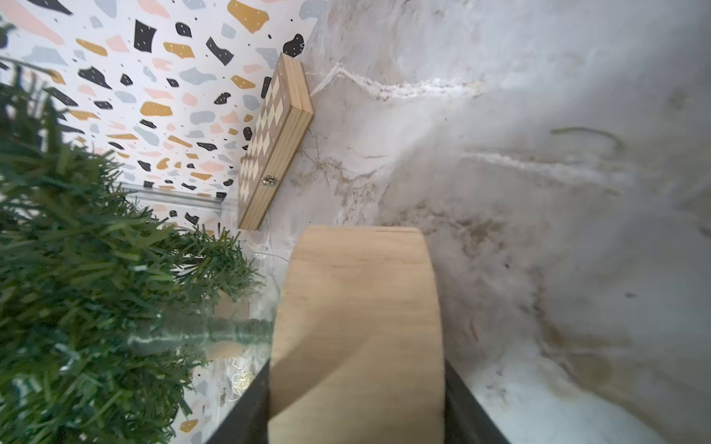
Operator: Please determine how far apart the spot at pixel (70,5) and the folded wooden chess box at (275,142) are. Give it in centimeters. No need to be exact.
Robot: 34
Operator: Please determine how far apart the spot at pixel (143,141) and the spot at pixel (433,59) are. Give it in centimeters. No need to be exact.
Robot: 70
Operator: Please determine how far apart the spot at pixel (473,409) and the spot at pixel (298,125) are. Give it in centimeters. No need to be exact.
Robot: 31
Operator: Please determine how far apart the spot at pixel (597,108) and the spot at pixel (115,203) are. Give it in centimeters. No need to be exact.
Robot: 23
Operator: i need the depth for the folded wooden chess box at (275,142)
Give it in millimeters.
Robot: 330
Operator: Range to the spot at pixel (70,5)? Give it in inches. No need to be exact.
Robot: 14
